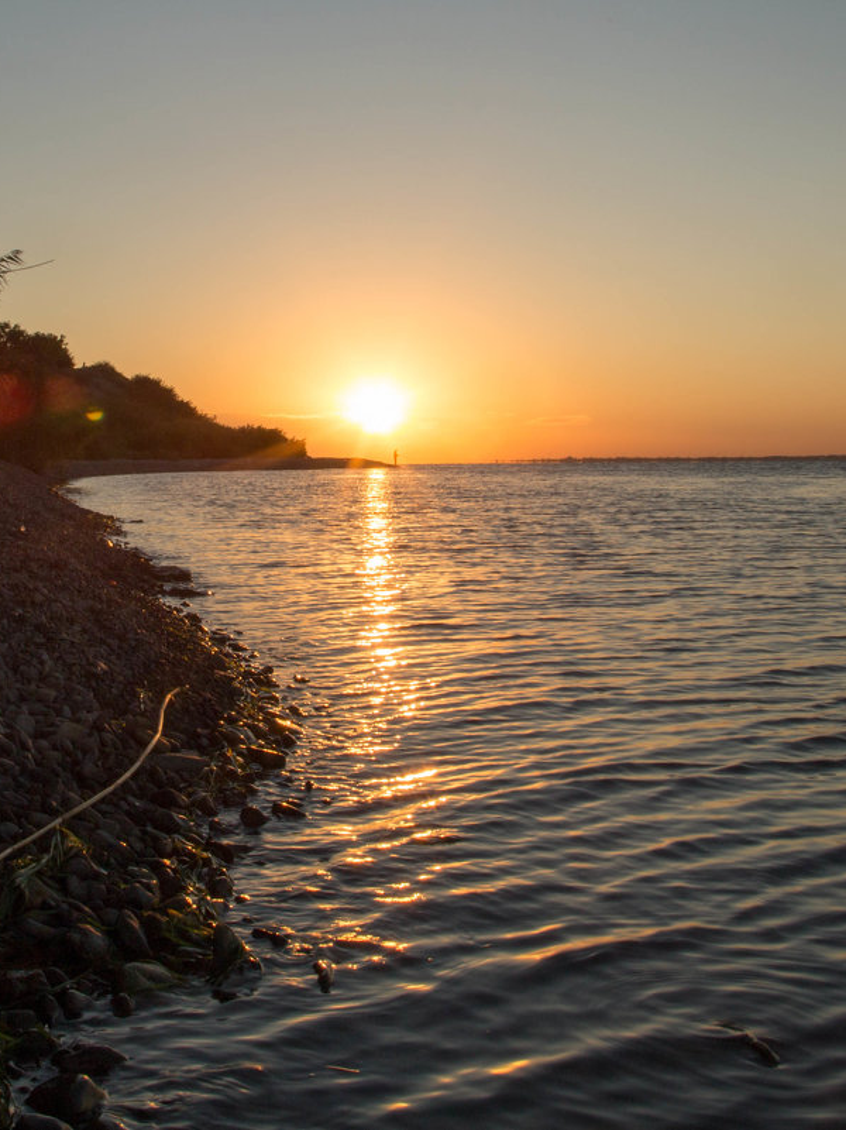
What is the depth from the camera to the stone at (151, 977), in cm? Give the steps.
Edges: (120, 984), (175, 976)
True size across the line of sight ≈ 30.1 cm
Size in pixels = √((175 - 120)² + (984 - 976)²) = 56 px
Focal length ≈ 1120 px
Depth = focal length · true size / size in pixels = 1120 · 30.1 / 56 = 602.0 cm
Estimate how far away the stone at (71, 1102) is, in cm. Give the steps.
Edges: (26, 1100), (106, 1100)
True size across the line of sight ≈ 34.7 cm
Size in pixels = 106 - 26 = 80 px
Depth = focal length · true size / size in pixels = 1120 · 34.7 / 80 = 485.8 cm
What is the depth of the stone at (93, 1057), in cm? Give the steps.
Edges: (53, 1055), (122, 1063)
True size across the line of sight ≈ 32.8 cm
Size in pixels = √((122 - 53)² + (1063 - 1055)²) = 69 px
Depth = focal length · true size / size in pixels = 1120 · 32.8 / 69 = 532.4 cm
